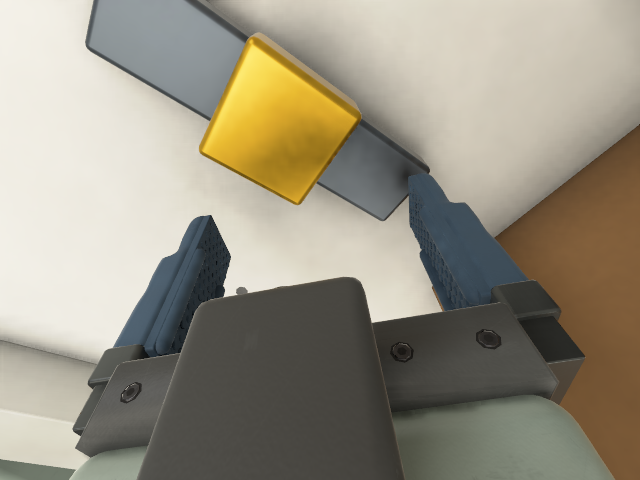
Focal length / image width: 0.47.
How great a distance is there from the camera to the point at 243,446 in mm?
37

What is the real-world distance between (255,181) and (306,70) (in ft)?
0.159

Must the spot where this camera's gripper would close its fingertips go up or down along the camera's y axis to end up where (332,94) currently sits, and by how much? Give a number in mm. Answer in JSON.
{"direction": "up", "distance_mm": 44}

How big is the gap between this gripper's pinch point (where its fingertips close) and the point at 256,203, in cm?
5.0

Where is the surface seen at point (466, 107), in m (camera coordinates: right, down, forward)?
(0.076, -0.069, 0.164)

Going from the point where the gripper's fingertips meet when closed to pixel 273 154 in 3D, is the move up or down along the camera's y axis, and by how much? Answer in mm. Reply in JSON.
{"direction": "up", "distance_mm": 25}

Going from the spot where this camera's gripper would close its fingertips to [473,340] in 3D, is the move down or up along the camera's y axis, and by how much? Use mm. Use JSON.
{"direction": "down", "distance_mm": 31}

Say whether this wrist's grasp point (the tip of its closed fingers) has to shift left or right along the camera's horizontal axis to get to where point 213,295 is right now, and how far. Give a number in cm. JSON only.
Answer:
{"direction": "left", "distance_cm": 4.3}

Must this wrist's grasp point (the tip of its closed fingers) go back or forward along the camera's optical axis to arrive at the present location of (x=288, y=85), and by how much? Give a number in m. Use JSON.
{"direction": "back", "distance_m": 0.043}

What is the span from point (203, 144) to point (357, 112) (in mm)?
63

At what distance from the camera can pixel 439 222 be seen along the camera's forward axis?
4.49 inches

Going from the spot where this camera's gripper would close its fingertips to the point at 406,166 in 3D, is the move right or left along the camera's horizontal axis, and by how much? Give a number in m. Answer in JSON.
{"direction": "right", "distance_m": 0.048}

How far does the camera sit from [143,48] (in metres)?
0.126

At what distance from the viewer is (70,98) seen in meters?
0.152

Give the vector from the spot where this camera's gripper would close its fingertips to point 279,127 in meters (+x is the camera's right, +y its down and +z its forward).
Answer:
(-0.012, -0.034, -0.034)

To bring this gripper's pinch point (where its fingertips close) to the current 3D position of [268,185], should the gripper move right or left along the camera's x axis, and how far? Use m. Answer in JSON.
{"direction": "left", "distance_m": 0.019}

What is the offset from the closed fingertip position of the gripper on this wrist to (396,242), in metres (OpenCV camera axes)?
(0.056, 0.012, 0.058)

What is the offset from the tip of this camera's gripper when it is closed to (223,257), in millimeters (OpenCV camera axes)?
(-45, 19, 0)

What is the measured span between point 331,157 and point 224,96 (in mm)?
47

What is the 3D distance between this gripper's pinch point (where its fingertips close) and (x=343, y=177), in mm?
28
